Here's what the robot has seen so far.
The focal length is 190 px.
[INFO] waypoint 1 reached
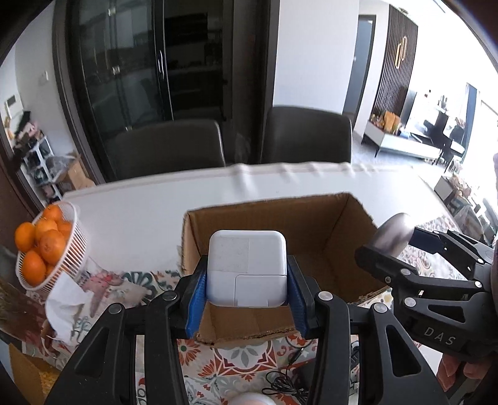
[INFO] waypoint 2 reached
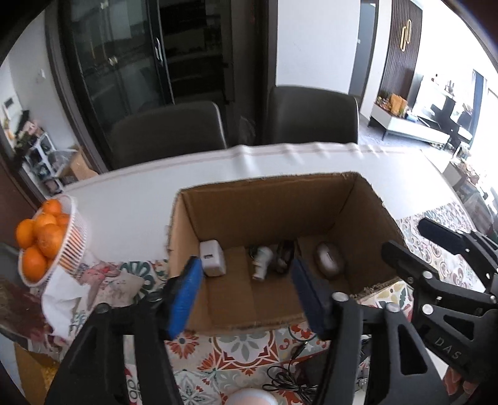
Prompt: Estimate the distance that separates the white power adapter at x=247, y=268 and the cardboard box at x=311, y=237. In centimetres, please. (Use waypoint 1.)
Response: About 24 centimetres.

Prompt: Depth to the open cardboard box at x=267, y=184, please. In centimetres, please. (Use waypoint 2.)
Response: About 22 centimetres.

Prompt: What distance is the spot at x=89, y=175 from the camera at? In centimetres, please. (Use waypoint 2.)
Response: About 124 centimetres.

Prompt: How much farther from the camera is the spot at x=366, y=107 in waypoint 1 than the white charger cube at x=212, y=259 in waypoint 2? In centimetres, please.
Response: 182 centimetres.

